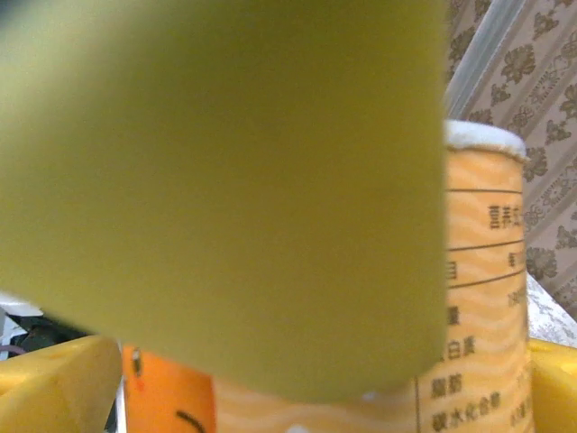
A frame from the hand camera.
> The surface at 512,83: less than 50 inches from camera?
yes
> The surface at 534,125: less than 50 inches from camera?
yes
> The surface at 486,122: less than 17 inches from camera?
no
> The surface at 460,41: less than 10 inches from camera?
no
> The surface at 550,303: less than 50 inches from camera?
yes
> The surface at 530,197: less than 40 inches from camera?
yes
